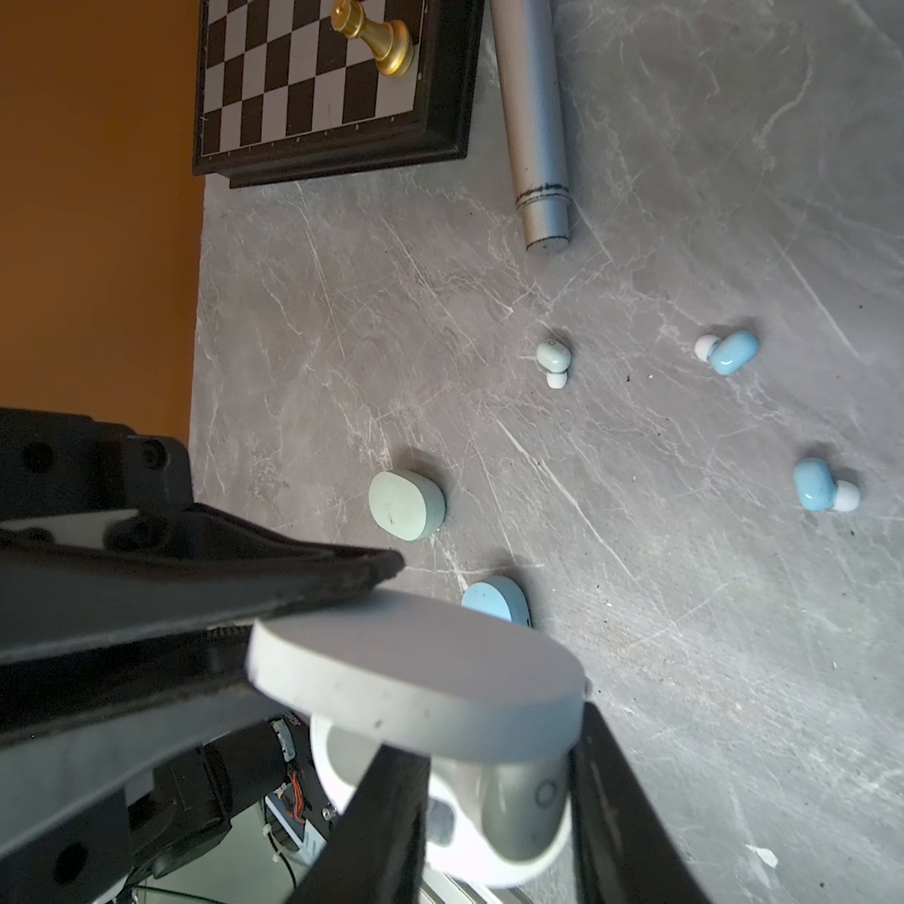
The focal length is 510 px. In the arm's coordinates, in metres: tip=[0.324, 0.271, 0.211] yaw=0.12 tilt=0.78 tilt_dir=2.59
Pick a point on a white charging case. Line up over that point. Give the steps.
White charging case: at (477, 865)
Spot straight below the gripper: (731, 539)
Error right in the picture ≈ -0.004 m
Error up in the picture ≈ -0.028 m
Picture right, in the arm's axes = (cos(yaw), sin(yaw)) = (cos(0.12), sin(0.12)) = (0.993, 0.120)
Picture up, in the arm's axes = (-sin(yaw), cos(yaw)) = (-0.120, 0.993)
Move = error right × picture right + error up × picture up = -0.004 × (0.993, 0.120) + (-0.028) × (-0.120, 0.993) = (-0.001, -0.028) m
Goal = tip + move = (0.324, 0.271) + (-0.001, -0.028) = (0.323, 0.243) m
Distance to move = √((-0.001)² + (-0.028)²) = 0.028 m
Already lined up (within 0.02 m)? 0.028 ≥ 0.02, so no
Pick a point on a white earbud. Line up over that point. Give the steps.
White earbud: at (521, 807)
Spot straight below the gripper: (731, 539)
Error right in the picture ≈ 0.006 m, after correcting for the viewing angle (in raw pixels, the point is left of the landing spot)
Error up in the picture ≈ -0.013 m
Picture right, in the arm's axes = (cos(yaw), sin(yaw)) = (cos(0.12), sin(0.12)) = (0.993, 0.120)
Picture up, in the arm's axes = (-sin(yaw), cos(yaw)) = (-0.120, 0.993)
Move = error right × picture right + error up × picture up = 0.006 × (0.993, 0.120) + (-0.013) × (-0.120, 0.993) = (0.008, -0.012) m
Goal = tip + move = (0.324, 0.271) + (0.008, -0.012) = (0.332, 0.259) m
Distance to move = √(0.008² + (-0.012)²) = 0.014 m
Already lined up (within 0.02 m)? 0.014 < 0.02, so yes
